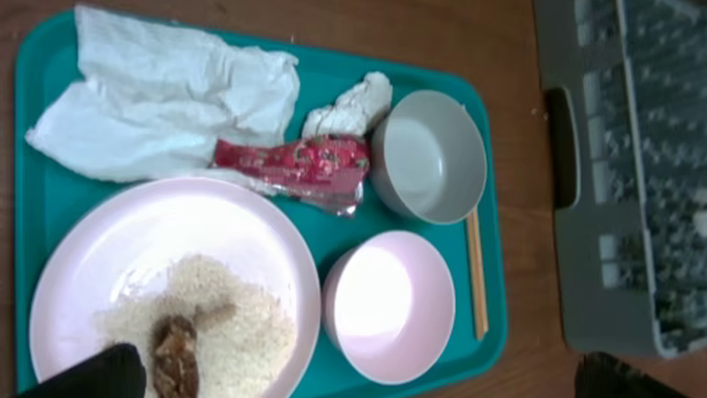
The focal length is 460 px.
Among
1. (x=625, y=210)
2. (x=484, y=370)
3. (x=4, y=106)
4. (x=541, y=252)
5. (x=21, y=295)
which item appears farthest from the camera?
(x=541, y=252)

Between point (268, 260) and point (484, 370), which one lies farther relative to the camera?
point (484, 370)

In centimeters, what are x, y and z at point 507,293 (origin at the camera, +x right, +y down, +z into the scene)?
(17.1, 10.5, 49.7)

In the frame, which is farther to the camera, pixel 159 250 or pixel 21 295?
pixel 159 250

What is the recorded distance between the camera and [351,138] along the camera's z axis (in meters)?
0.382

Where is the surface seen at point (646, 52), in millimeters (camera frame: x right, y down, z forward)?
(394, -197, 601)

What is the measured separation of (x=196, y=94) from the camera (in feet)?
1.111

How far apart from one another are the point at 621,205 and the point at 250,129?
0.402 metres

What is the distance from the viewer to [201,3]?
0.361 metres

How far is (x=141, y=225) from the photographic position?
0.303m

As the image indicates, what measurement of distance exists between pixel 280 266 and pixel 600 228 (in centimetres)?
37.0

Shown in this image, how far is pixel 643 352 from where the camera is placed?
0.467 metres

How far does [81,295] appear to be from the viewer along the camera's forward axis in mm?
284

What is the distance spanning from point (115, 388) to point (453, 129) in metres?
0.398

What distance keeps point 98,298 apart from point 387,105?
11.01 inches

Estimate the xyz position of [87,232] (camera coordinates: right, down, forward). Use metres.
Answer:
(-0.162, 0.021, 0.278)

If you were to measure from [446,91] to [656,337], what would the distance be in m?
0.335

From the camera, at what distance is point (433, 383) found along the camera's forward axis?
0.410 meters

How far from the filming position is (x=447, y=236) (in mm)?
460

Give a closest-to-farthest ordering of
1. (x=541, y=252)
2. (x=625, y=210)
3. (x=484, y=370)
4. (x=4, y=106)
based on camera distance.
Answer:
(x=4, y=106), (x=484, y=370), (x=625, y=210), (x=541, y=252)

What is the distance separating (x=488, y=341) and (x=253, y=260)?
26.5 centimetres

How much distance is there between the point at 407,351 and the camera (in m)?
0.385
